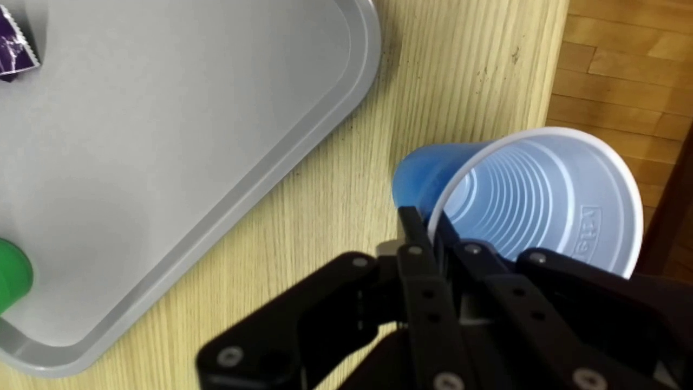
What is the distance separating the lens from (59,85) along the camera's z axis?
27.6 centimetres

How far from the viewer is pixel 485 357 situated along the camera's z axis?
0.09 metres

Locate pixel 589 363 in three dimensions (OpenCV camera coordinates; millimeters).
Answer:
(45, 32, 74)

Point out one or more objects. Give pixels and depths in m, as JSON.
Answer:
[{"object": "blue plastic cup", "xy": [541, 189], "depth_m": 0.197}, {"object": "grey tray", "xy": [206, 108], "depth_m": 0.278}]

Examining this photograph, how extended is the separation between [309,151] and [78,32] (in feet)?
0.56

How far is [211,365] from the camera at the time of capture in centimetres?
8.3

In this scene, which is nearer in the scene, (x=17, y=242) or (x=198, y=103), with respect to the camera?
(x=198, y=103)

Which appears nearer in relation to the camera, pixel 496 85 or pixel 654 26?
pixel 496 85

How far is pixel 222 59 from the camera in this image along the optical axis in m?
0.27

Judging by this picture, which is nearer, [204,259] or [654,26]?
[204,259]

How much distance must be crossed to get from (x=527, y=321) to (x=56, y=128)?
1.075 feet

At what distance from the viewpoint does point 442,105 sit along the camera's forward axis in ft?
0.90

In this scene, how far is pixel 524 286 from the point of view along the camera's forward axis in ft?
0.34

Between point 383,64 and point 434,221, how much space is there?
15.1 centimetres

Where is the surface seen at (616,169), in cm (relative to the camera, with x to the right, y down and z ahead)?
(10.0, -0.9, 14.9)

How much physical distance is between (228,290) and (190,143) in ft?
0.40

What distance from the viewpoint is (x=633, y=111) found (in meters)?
1.09

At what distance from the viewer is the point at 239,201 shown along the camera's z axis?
0.29 metres
